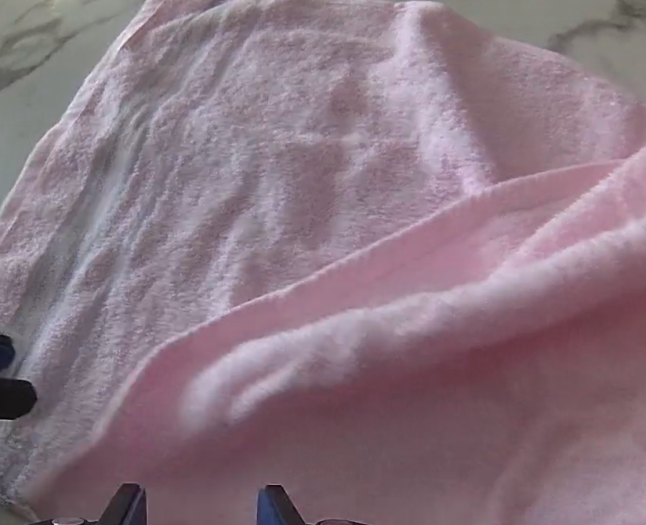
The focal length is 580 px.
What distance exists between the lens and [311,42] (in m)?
0.33

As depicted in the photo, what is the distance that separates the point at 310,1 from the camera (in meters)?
0.35

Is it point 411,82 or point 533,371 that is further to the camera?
point 411,82

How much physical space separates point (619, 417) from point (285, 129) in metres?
0.20

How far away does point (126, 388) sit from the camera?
210mm

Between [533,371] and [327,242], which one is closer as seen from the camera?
[533,371]

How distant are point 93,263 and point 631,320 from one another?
237 mm

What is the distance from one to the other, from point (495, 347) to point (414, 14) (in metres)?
0.21

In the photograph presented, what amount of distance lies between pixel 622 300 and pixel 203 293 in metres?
0.17

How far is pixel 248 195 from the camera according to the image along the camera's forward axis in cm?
27.1

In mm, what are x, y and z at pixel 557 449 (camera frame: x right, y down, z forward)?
(85, 61, 189)

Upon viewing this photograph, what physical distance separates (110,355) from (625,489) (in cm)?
21.3

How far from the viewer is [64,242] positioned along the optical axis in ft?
0.90

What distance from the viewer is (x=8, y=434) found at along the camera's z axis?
0.733ft

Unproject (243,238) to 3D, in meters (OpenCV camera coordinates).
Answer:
(-0.035, -0.011, 0.260)

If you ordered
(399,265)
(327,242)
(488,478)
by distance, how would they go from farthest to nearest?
(327,242) → (399,265) → (488,478)

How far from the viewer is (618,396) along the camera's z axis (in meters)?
0.20

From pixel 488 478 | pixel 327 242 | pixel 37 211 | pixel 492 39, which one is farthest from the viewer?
pixel 492 39

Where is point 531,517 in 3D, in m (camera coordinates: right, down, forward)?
(0.075, 0.083, 0.179)

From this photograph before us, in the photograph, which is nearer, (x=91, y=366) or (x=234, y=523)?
(x=234, y=523)

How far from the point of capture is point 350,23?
342 millimetres

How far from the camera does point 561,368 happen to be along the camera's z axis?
0.20 metres

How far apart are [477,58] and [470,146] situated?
9.0cm
